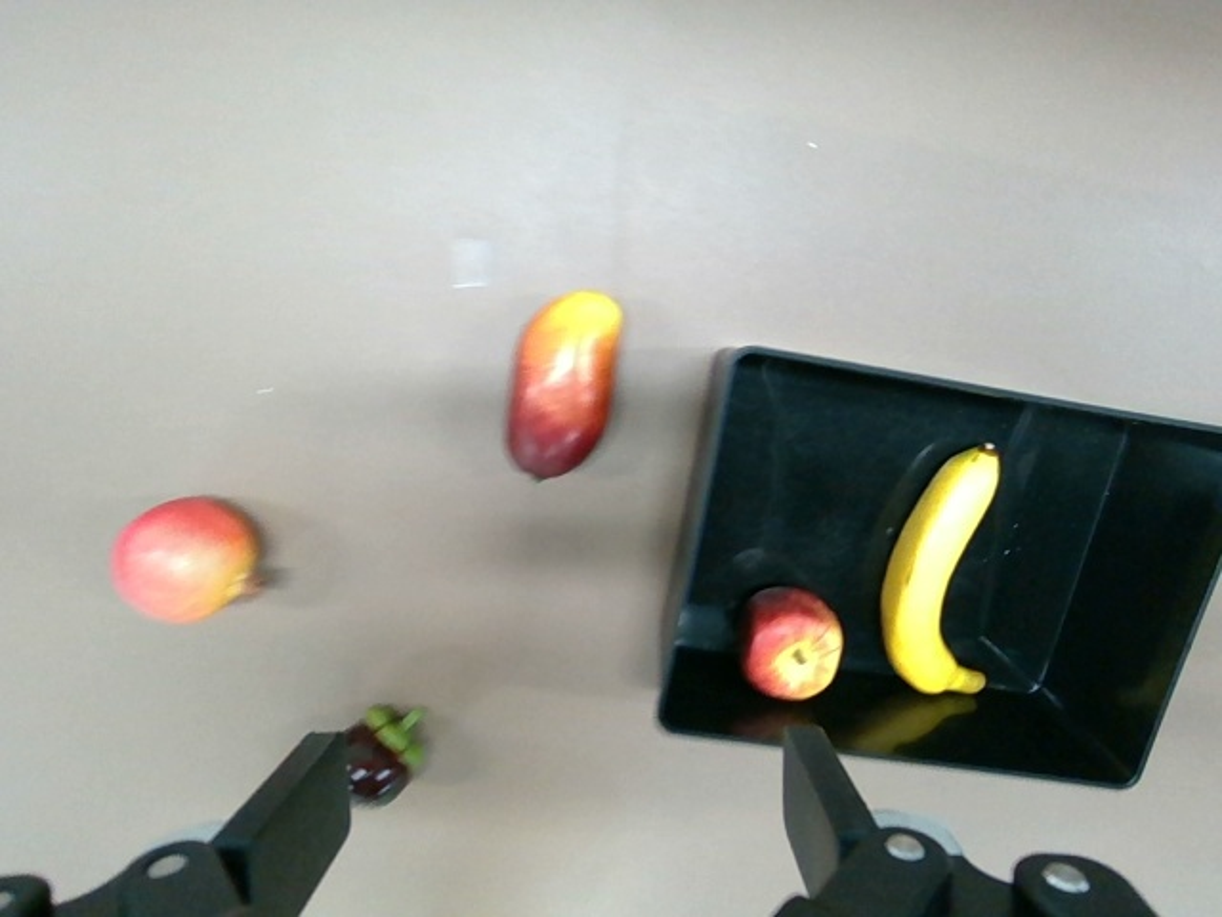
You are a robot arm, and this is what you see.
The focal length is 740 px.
Operator: If the banana were dragged vertically to the bottom of the photo, would the bottom-right quarter contain it?
Robot: Yes.
Operator: Suppose the arm on whichever side of the frame is closer handles the banana. Is that the right-side arm?
Robot: Yes.
